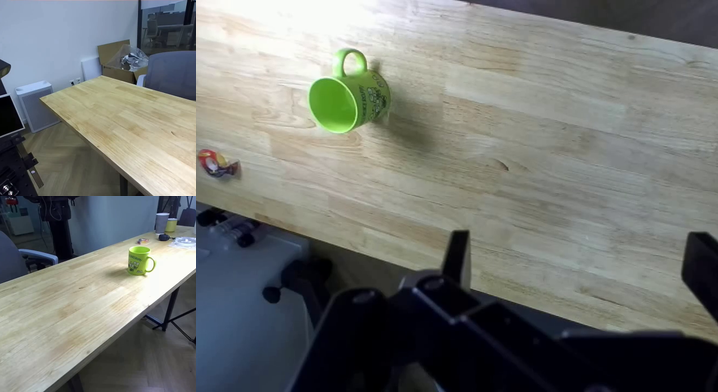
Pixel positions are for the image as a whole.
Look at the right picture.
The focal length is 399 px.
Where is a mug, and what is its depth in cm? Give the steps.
Position in the image: (371, 98)
Endpoints: (316, 122), (376, 72)
Size in the image = sqrt((376 - 316)^2 + (122 - 72)^2) = 78 px
Physical size ≈ 12.4 cm
Depth = focal length * physical size / size in the image = 399 * 12.4 / 78 = 63.4 cm
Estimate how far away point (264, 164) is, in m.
0.817
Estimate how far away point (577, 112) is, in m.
0.596
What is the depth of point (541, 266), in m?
0.737
